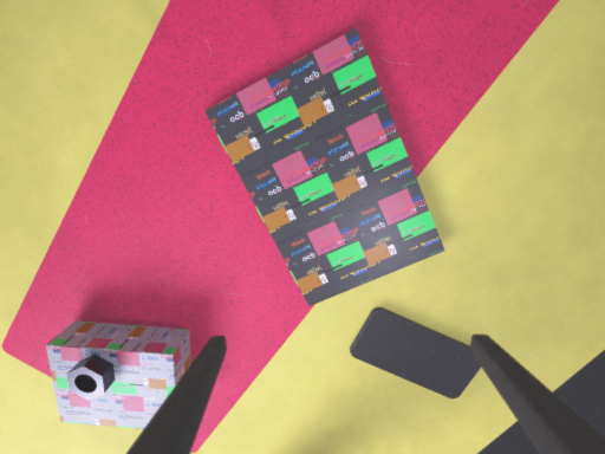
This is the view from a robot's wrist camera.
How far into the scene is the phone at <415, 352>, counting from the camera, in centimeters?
40.7 centimeters.

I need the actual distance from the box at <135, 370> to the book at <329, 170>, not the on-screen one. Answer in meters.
0.308 meters.

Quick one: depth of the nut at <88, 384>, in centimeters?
37.8 centimeters.

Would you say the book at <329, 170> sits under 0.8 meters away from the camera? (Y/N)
Y.

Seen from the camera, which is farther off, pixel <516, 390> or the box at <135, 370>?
The box at <135, 370>.

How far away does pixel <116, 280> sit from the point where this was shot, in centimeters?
40.7 centimeters.

